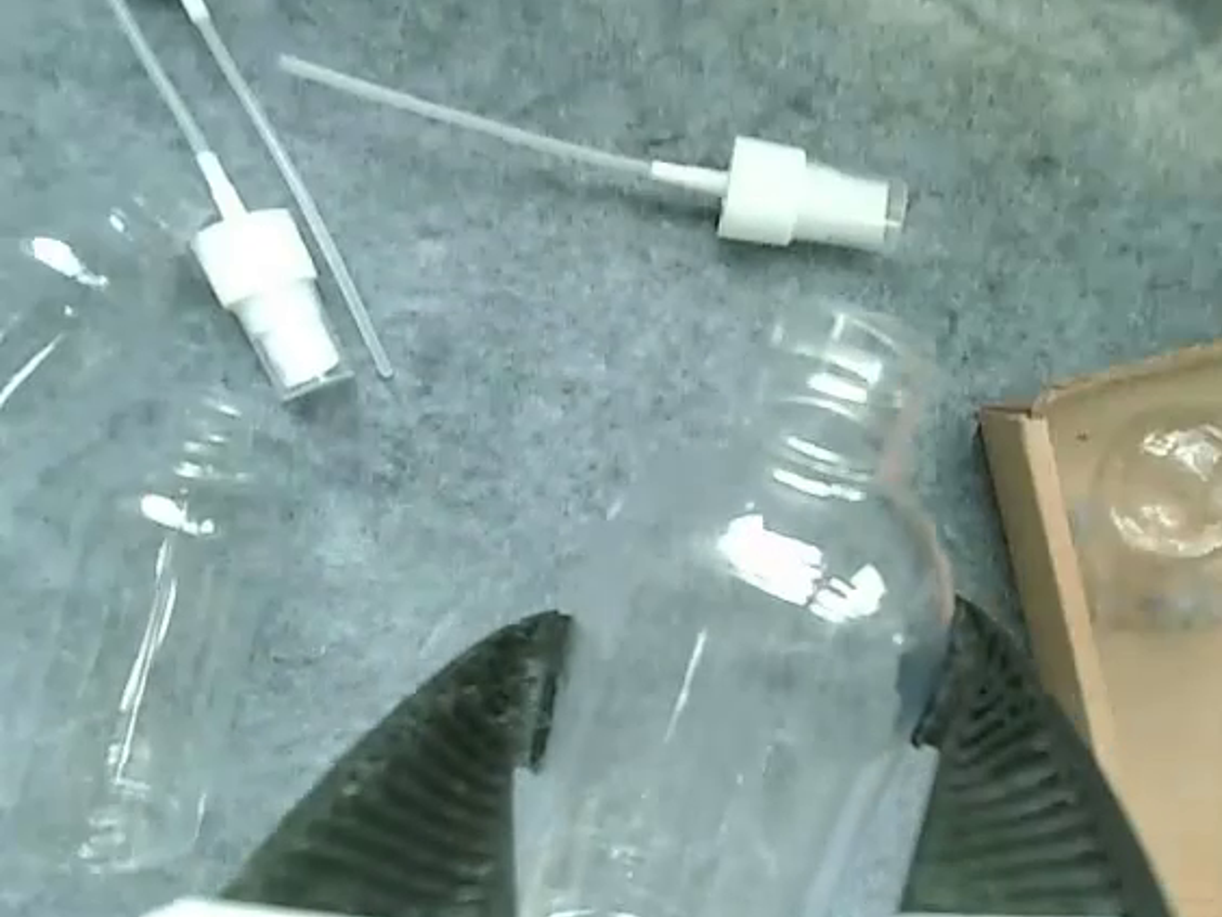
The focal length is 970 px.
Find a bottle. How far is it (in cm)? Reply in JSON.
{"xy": [152, 618], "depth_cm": 24.5}
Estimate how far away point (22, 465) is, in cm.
24.1
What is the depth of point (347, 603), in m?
0.245
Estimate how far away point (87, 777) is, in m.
0.249
